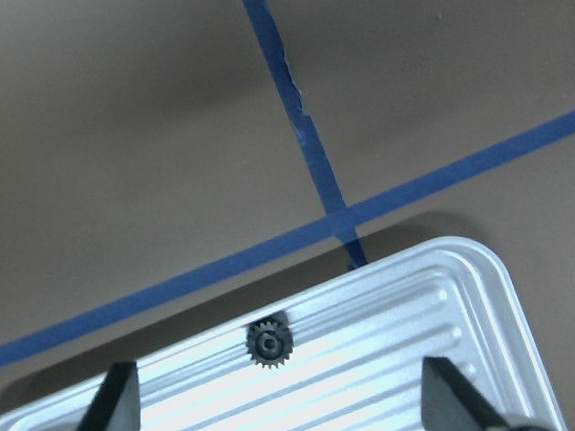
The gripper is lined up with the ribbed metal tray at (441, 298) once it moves 0.081 m right and 0.003 m up.
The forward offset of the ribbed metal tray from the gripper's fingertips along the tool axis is 0.069 m.
